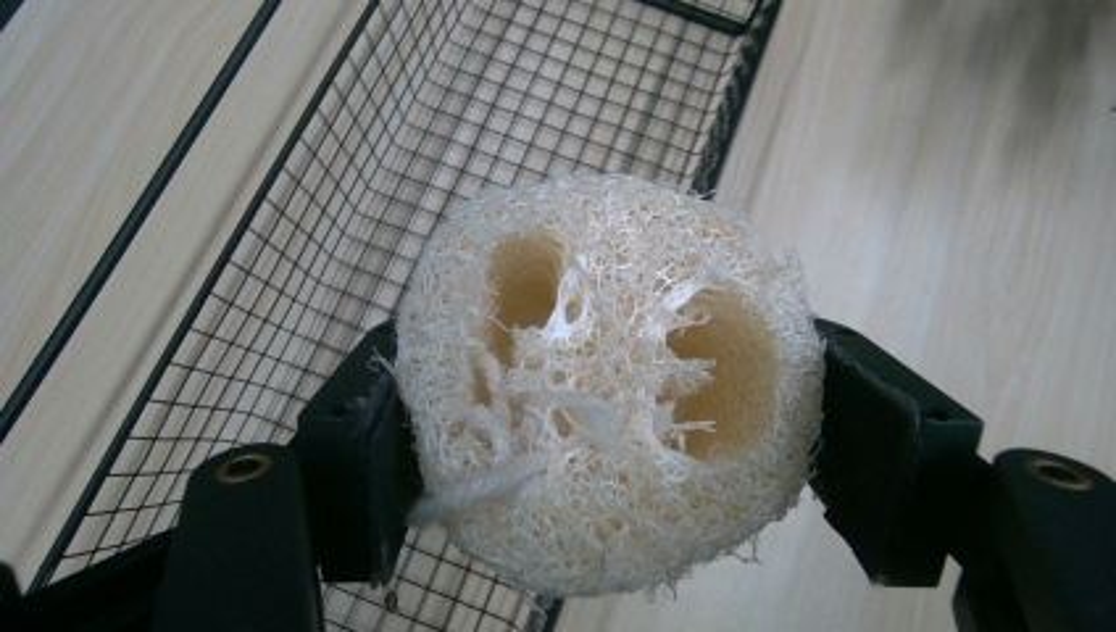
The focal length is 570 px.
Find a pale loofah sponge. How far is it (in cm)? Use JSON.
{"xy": [609, 362], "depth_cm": 6.8}
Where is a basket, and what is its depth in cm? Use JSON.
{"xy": [482, 93], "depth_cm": 29.6}
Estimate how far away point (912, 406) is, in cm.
6.5
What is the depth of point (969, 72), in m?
0.31
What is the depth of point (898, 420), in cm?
6.6
